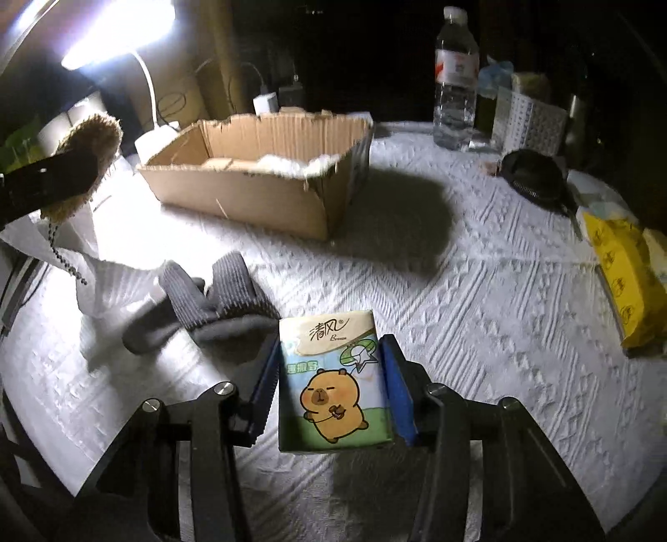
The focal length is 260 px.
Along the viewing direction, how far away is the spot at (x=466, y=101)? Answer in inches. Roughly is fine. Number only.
10
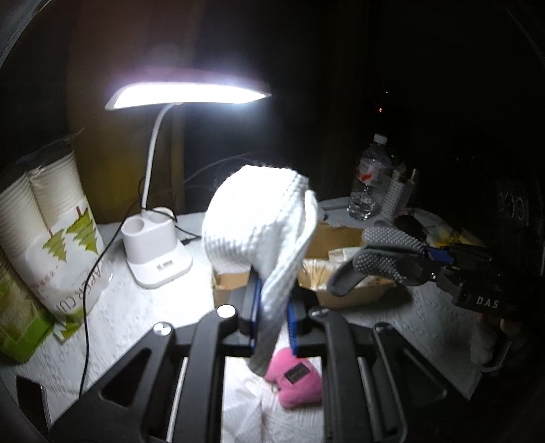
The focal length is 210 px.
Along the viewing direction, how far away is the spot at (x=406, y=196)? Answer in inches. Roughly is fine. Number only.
21
